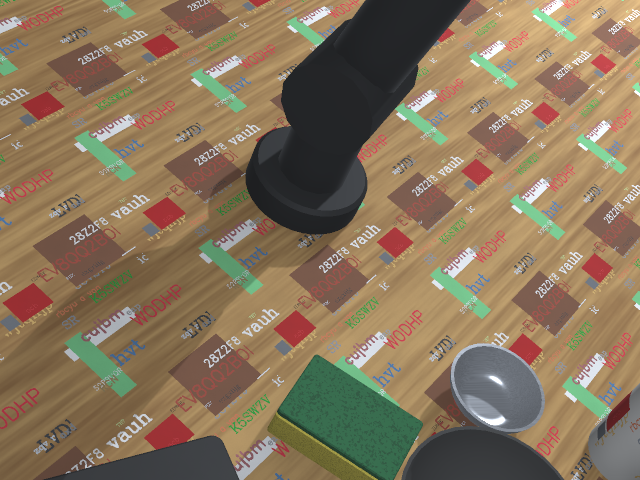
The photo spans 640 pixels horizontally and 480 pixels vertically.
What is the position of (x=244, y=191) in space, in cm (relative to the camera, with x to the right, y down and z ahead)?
(-7.2, -4.6, 103.1)

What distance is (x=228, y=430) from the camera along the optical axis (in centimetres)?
86.1

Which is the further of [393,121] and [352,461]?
[393,121]

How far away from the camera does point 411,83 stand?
0.965 m

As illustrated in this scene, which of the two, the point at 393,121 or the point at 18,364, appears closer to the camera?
the point at 18,364

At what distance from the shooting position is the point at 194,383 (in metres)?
0.879

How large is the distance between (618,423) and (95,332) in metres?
0.447

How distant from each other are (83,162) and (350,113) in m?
0.258

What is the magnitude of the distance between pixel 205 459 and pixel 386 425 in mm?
149

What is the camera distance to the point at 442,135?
1.178 meters

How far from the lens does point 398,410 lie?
883 millimetres

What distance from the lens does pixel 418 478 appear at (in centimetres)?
86.6

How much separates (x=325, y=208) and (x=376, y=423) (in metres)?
0.225

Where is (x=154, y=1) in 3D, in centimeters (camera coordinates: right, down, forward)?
(-17.8, -25.7, 116.4)

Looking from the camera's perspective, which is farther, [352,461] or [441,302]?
[441,302]

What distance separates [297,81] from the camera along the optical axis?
3.003ft

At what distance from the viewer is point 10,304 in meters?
0.870
